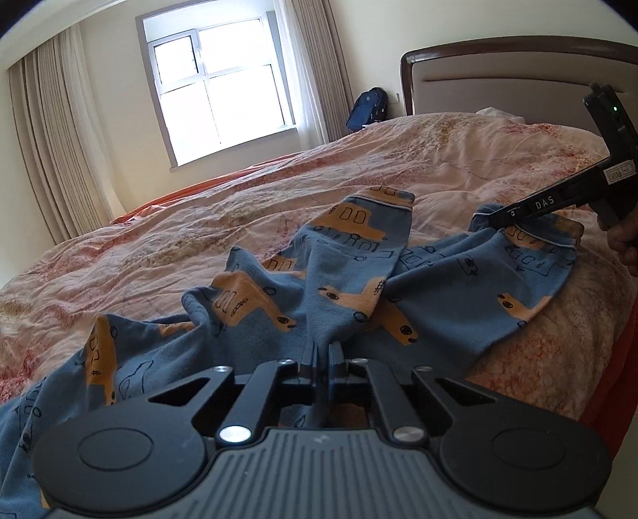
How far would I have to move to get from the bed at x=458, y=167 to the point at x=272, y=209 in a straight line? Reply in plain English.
A straight line from the bed at x=458, y=167 to the point at x=272, y=209 would be 32.4 cm long.
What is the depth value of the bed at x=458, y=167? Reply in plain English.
The bed at x=458, y=167 is at a depth of 44.9 cm.
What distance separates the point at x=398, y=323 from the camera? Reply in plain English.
The point at x=398, y=323 sits 18.7 cm from the camera.
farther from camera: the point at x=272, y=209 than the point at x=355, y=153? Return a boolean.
False
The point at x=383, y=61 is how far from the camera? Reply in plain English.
From the lens, the point at x=383, y=61 is about 194.8 cm away.
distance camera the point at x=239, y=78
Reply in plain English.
From where the picture was taken, the point at x=239, y=78 is about 275.5 cm away.
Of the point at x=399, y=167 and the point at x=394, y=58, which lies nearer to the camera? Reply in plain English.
Comparing how far the point at x=399, y=167 and the point at x=394, y=58 are from the camera, the nearer is the point at x=399, y=167.
